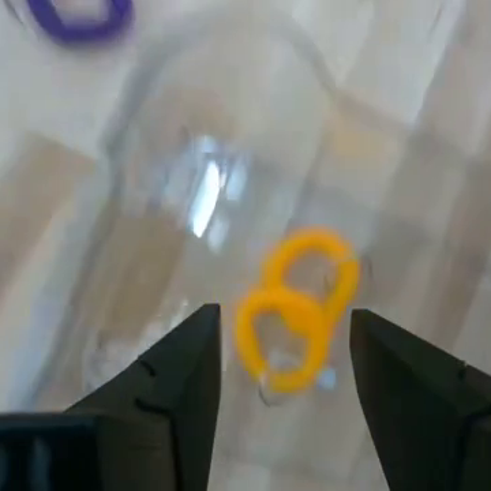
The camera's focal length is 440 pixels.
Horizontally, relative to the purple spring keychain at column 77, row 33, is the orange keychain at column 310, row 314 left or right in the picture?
right
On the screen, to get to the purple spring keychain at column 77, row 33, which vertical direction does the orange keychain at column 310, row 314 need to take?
up
